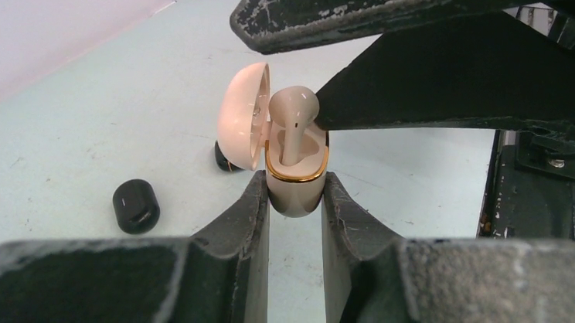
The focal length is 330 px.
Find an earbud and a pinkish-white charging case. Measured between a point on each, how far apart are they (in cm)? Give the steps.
Earbud: at (293, 103), depth ≈ 11.0 cm
Pinkish-white charging case: at (247, 133), depth ≈ 10.4 cm
Difference across the image ≈ 1.7 cm
Depth difference = 11.0 - 10.4 = 0.6 cm
Distance = sqrt(difference across the image^2 + depth difference^2) = sqrt(1.7^2 + 0.6^2) = 1.8 cm
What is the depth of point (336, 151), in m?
0.386
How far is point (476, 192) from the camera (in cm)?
32.9
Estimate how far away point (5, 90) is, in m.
0.545
